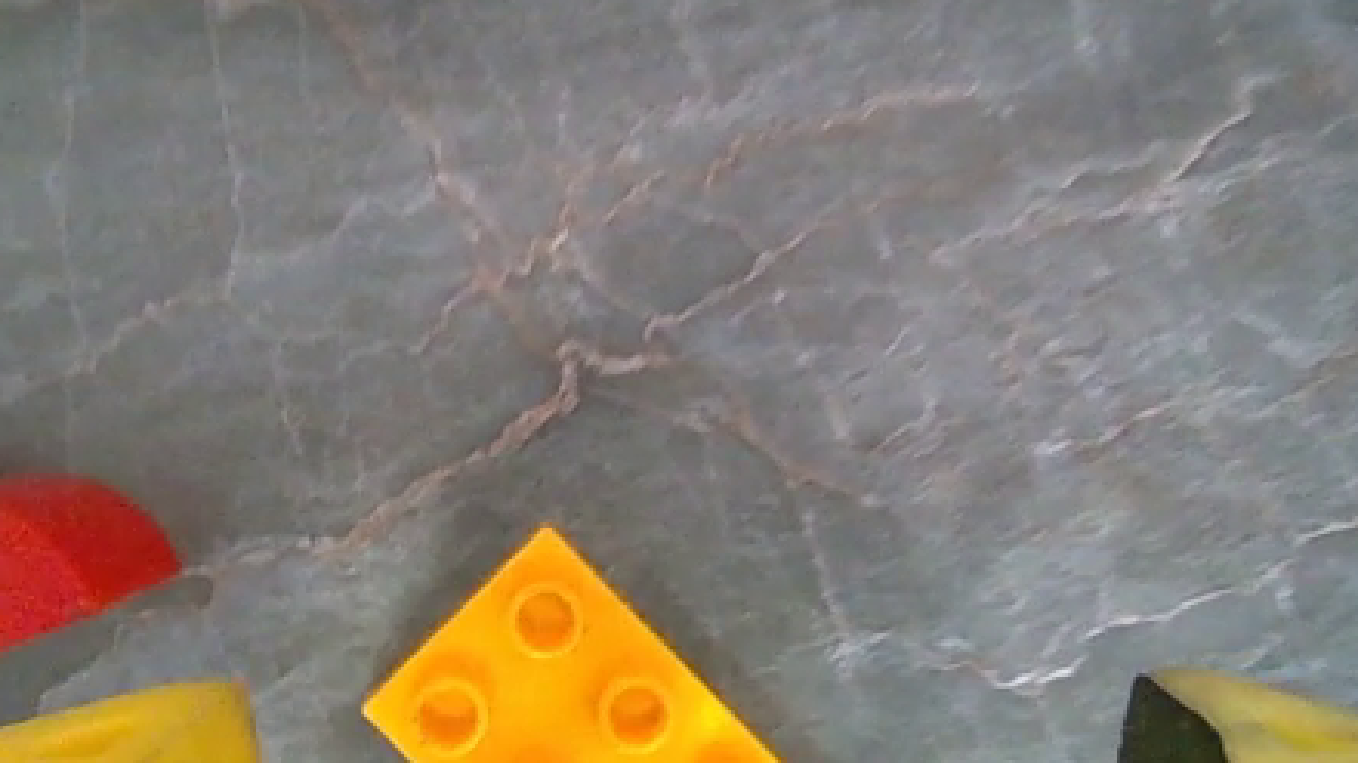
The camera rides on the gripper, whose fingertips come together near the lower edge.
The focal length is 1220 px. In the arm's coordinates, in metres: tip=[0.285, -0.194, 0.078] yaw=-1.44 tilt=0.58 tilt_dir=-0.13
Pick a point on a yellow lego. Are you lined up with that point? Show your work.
Yellow lego: pixel (541, 712)
Going straight down, the gripper lands at: (606, 620)
Error right in the image: about -0.007 m
Error up in the image: about -0.010 m
Image right, in the arm's axes = (cos(yaw), sin(yaw)) = (cos(-1.44), sin(-1.44)) = (0.130, -0.991)
Image up, in the arm's axes = (-sin(yaw), cos(yaw)) = (0.991, 0.130)
Move = error right * image right + error up * image up = -0.007 * (0.130, -0.991) + (-0.010) * (0.991, 0.130) = (-0.011, 0.006) m
Target = tip + move = (0.285, -0.194) + (-0.011, 0.006) = (0.274, -0.188) m
Distance to move = sqrt((-0.011)^2 + 0.006^2) = 0.013 m
Lined up (within 0.02 m)? 0.013 < 0.02, so yes
